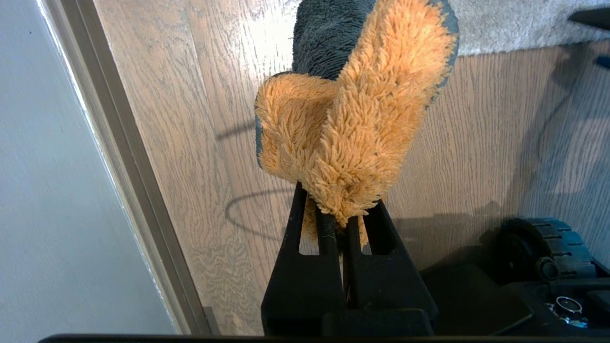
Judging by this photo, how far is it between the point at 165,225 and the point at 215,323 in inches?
11.11

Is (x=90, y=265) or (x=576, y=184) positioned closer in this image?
(x=90, y=265)

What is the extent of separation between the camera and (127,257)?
482 millimetres

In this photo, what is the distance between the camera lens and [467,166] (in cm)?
52.0

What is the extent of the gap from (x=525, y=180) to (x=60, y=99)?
0.696m

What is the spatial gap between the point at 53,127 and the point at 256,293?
17.92 inches

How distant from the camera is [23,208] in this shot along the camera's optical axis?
333 mm

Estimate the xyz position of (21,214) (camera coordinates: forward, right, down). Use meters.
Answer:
(0.331, -0.302, 0.042)

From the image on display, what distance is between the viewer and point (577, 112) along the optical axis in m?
0.479

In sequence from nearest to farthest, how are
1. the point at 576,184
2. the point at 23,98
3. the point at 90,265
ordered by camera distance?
the point at 23,98 → the point at 90,265 → the point at 576,184

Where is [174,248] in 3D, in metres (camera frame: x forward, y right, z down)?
(0.582, -0.244, 0.138)

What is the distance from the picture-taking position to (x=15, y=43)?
1.085 feet

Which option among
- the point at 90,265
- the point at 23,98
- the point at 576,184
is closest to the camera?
the point at 23,98

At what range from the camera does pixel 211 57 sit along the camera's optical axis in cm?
45.3

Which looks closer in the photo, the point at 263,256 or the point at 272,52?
the point at 272,52

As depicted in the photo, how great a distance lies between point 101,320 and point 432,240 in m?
0.548

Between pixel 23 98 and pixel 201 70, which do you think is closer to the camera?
pixel 23 98

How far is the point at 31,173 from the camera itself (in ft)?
1.123

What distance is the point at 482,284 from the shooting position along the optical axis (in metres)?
0.503

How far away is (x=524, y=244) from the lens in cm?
47.9

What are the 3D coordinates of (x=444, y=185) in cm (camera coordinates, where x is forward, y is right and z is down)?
(53.6, 24.0, 1.8)

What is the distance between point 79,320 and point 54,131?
0.239 meters

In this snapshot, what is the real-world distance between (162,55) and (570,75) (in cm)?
59.7
